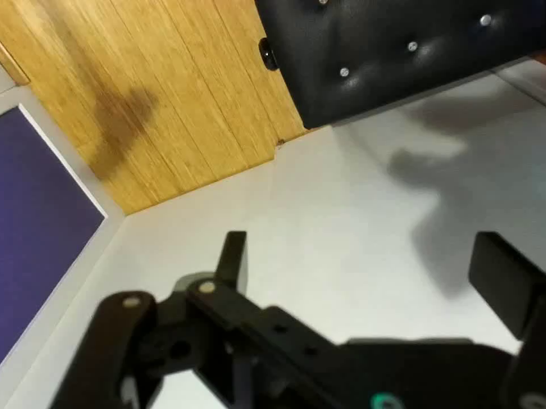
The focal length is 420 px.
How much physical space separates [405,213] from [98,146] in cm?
111.3

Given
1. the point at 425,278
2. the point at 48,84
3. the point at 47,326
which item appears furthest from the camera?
the point at 48,84

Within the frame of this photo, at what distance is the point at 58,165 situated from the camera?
1.401 metres

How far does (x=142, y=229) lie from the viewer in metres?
1.455

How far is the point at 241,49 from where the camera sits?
1.282m

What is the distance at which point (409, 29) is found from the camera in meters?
0.791

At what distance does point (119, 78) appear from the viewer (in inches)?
52.93

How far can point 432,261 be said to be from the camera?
0.698 metres

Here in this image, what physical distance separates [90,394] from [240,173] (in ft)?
4.605

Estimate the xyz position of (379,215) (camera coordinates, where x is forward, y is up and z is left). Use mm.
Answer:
(868, -23, -223)

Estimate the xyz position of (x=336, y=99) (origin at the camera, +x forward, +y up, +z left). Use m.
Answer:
(0.862, 0.217, -0.133)

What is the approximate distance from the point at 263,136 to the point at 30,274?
807mm

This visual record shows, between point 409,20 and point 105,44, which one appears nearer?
point 409,20

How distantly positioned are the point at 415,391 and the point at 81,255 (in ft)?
4.655

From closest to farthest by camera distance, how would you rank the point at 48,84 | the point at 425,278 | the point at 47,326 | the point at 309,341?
the point at 309,341 → the point at 425,278 → the point at 47,326 → the point at 48,84

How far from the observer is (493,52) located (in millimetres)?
811

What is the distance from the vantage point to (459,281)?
0.641m

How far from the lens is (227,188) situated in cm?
141.2

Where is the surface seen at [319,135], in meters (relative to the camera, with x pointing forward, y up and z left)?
(1.368, 0.227, -0.154)

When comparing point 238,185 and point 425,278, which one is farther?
point 238,185

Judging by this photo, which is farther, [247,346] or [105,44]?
[105,44]

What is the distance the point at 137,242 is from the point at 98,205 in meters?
0.262

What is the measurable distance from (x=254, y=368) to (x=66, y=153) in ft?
5.042
